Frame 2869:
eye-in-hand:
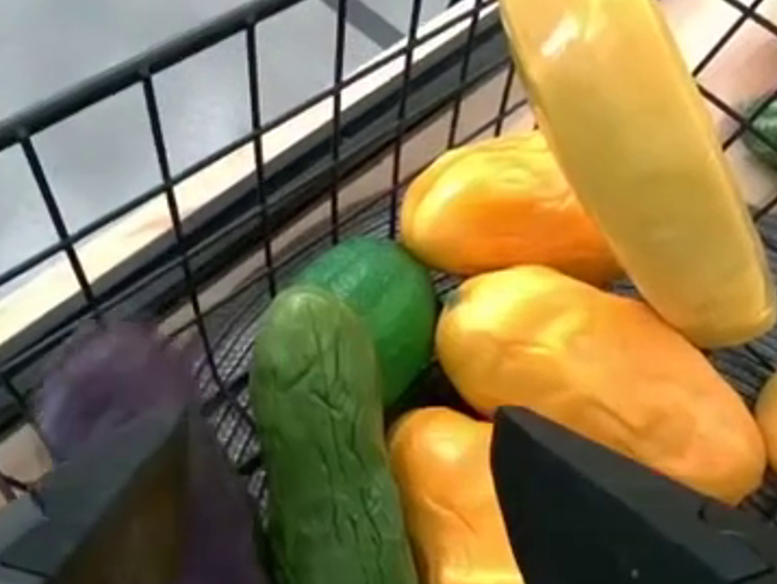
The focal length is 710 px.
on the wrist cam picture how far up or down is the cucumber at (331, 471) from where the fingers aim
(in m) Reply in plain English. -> In the end effector frame, the vertical misalignment between the approach axis and the cucumber at (331, 471) is 0.039 meters down.
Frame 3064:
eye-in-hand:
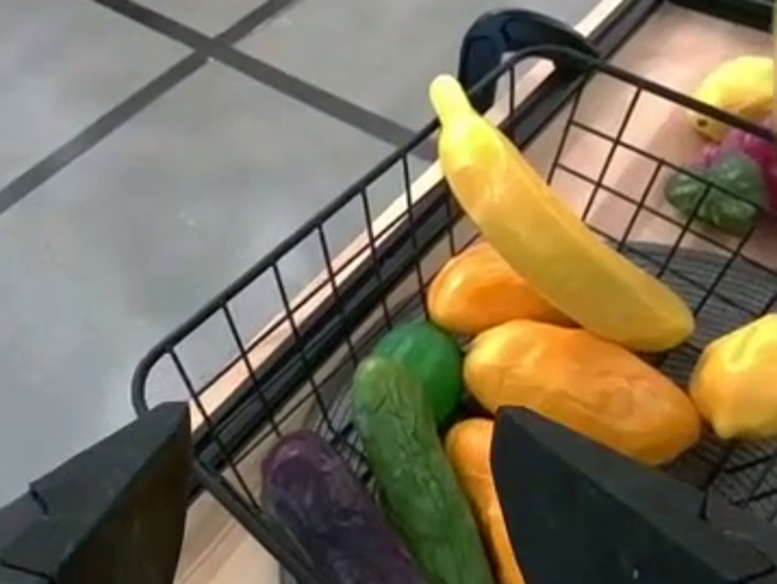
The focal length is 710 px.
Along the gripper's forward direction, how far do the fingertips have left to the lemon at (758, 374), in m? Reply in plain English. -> Depth-wise, along the approach, the lemon at (758, 374) lies in front of the fingers by 0.184 meters.
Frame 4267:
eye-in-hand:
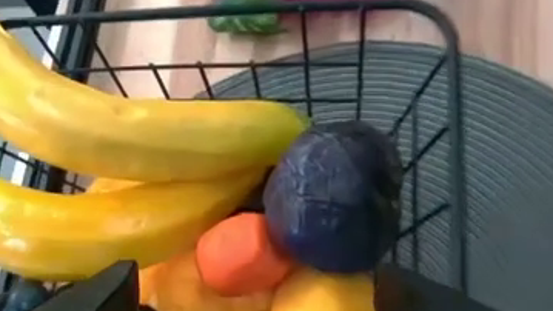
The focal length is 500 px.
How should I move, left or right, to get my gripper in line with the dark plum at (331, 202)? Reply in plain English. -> Aligning the TCP with the dark plum at (331, 202) requires a shift to the right.
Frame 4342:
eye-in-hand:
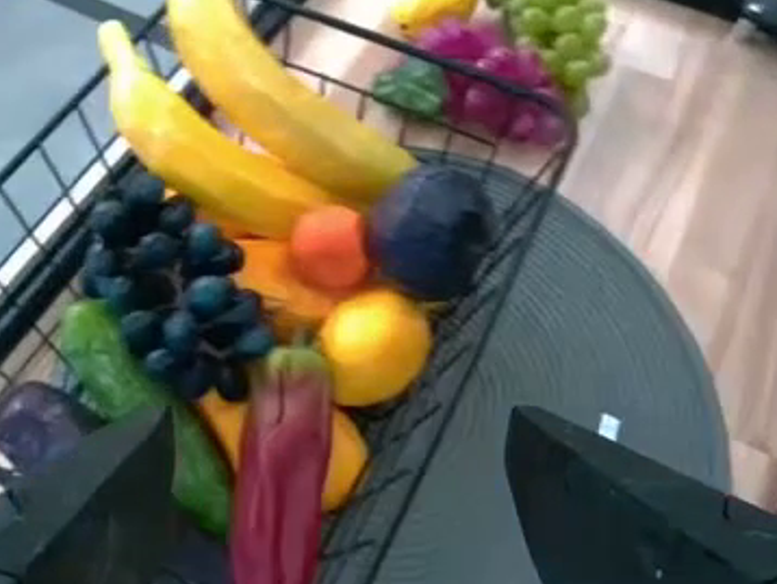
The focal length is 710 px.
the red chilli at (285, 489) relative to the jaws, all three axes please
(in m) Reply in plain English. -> To bring the fingertips to the red chilli at (285, 489), the gripper must move 0.013 meters left, 0.112 meters down and 0.155 meters forward.
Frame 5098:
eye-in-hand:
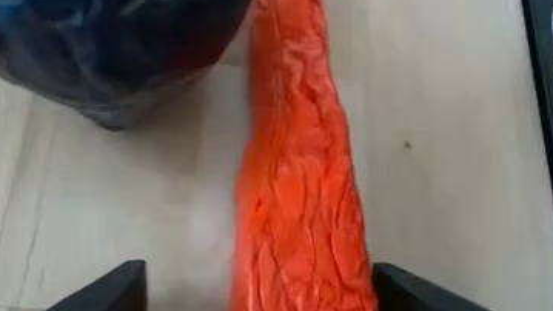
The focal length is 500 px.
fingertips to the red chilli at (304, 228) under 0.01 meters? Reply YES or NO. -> NO.
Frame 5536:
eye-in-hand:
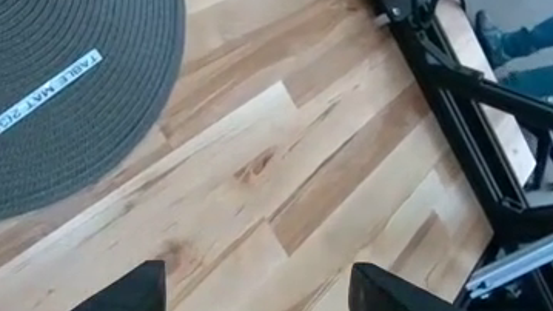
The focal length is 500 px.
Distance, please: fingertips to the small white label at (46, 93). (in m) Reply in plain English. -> From the end effector fingertips to the small white label at (46, 93) it is 0.275 meters.
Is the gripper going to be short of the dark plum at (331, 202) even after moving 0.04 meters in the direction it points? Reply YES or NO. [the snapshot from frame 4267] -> YES.
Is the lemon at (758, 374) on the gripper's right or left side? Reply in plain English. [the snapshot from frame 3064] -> The lateral correction needed for the lemon at (758, 374) is to the right.
